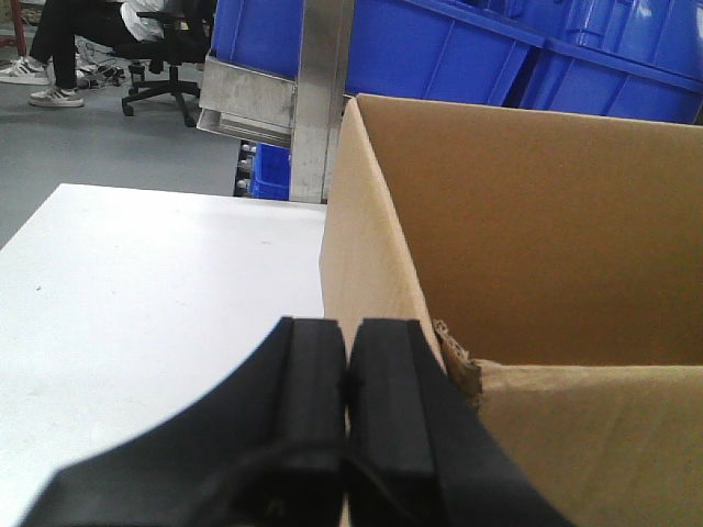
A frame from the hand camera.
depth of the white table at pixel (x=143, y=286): 595 mm
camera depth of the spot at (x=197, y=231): 712 mm
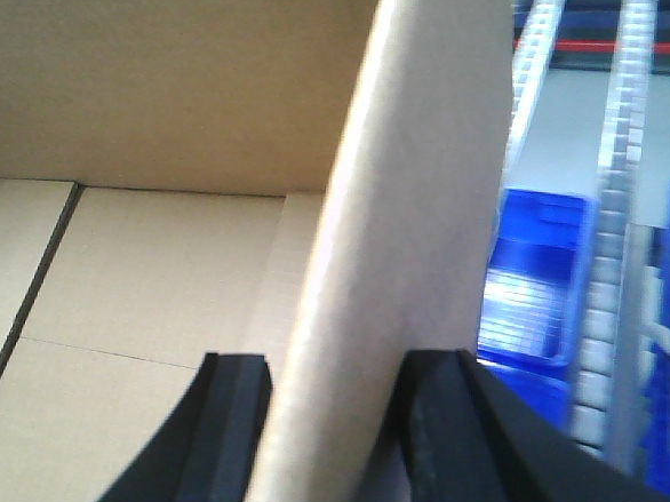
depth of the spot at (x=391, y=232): 104 mm
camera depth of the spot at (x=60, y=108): 314 mm
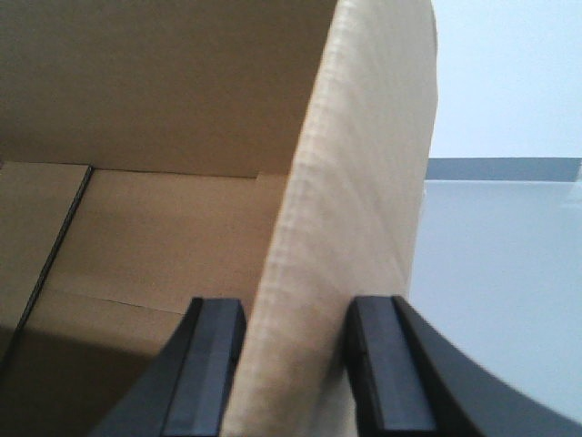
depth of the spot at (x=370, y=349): 86 mm
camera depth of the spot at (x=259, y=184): 372 mm
